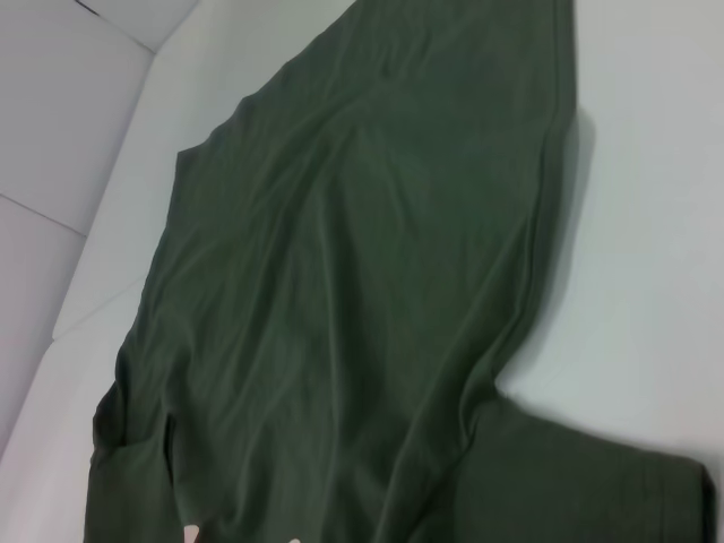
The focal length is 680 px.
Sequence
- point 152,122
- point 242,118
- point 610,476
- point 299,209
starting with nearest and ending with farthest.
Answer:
point 610,476 < point 299,209 < point 242,118 < point 152,122

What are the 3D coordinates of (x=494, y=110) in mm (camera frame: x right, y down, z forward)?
(71, -93, 387)

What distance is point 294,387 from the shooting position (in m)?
0.42

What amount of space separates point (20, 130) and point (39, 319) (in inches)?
11.68

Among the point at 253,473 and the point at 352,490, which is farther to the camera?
the point at 253,473

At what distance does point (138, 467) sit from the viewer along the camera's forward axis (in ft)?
1.68

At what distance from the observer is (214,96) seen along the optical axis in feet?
2.82

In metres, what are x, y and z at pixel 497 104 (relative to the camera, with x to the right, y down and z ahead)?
(0.072, -0.096, 0.389)

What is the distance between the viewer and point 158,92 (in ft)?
3.65

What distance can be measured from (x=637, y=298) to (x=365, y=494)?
14.9 centimetres

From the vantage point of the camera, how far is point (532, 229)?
1.051ft

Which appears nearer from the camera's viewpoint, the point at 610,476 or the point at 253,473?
the point at 610,476

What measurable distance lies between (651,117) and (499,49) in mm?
138

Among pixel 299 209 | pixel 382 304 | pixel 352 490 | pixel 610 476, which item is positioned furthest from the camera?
pixel 299 209

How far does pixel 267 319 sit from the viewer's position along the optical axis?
486mm

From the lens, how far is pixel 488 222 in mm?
349

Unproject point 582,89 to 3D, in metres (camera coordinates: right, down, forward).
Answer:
(0.106, -0.092, 0.342)

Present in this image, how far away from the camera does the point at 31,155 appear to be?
1.06 meters

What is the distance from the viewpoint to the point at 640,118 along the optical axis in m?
0.30

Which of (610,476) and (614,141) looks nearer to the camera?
(610,476)

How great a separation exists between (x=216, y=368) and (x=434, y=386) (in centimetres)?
24.1

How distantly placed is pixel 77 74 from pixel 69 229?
27.3cm

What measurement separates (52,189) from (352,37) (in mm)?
671
